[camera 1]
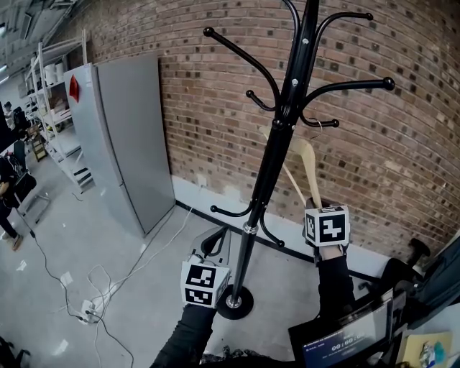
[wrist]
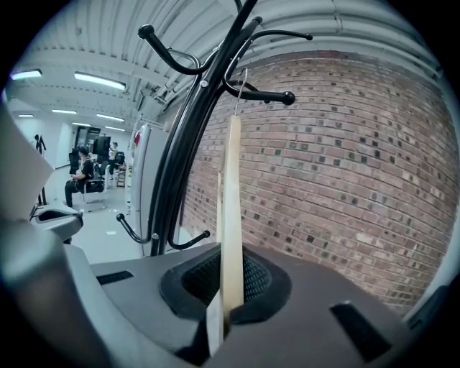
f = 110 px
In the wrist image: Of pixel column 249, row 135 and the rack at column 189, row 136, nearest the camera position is the rack at column 189, row 136.
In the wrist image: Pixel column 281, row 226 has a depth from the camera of 25.2 inches.
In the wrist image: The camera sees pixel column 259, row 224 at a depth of 28.8 inches.
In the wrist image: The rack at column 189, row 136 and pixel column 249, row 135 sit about 30.4 inches from each other.
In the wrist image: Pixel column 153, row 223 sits 6.0 inches from the camera.
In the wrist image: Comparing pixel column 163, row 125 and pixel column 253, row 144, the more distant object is pixel column 163, row 125.
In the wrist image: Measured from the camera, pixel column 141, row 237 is 36.3 inches away.
